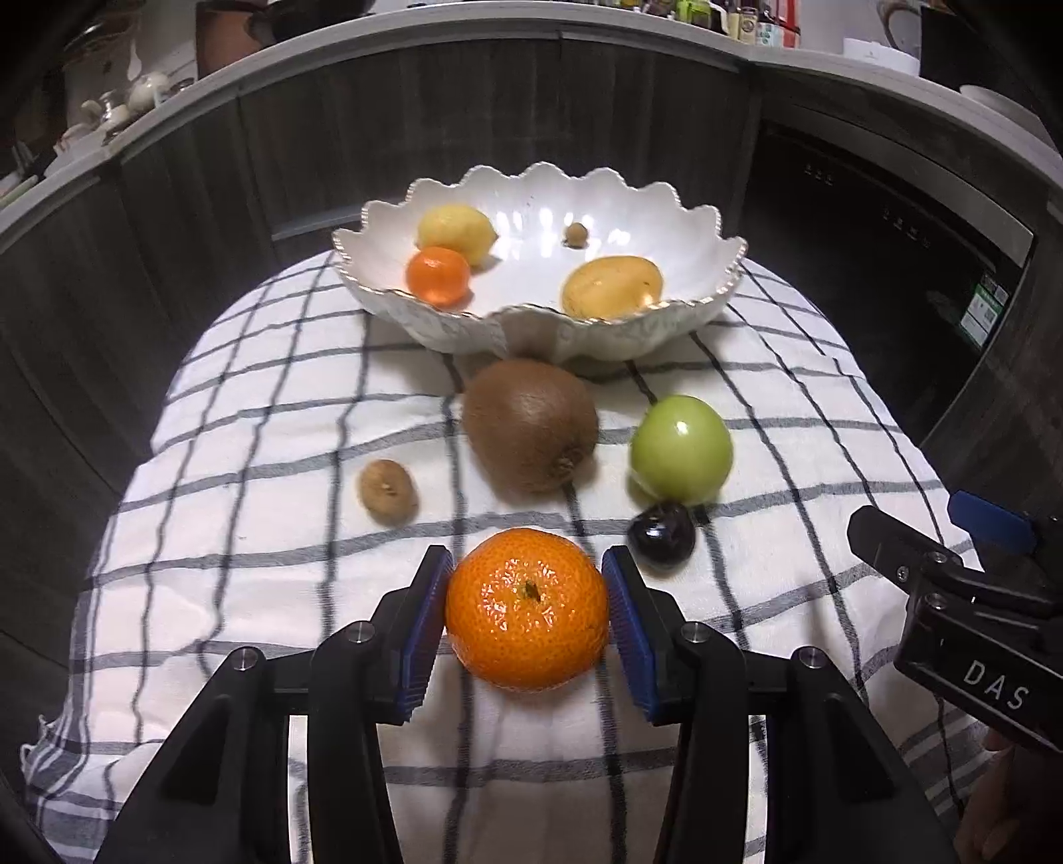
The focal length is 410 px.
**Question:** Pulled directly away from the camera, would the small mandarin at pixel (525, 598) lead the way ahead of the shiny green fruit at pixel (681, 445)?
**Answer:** no

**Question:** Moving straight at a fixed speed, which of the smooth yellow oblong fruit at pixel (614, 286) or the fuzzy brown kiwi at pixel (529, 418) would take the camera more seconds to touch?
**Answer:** the smooth yellow oblong fruit

